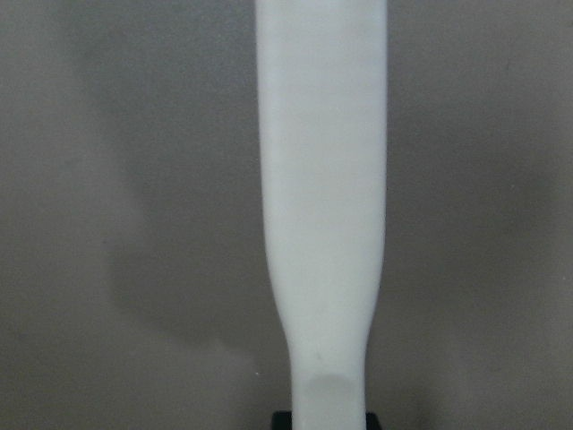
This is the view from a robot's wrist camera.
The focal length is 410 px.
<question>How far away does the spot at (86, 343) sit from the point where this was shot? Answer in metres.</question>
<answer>0.194 m</answer>
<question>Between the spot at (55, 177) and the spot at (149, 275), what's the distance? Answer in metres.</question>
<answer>0.061 m</answer>
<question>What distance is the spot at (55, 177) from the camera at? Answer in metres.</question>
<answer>0.186 m</answer>
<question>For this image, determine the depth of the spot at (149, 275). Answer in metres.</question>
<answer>0.190 m</answer>
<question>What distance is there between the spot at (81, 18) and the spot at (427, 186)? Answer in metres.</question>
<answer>0.169 m</answer>
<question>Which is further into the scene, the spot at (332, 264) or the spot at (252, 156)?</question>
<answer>The spot at (252, 156)</answer>
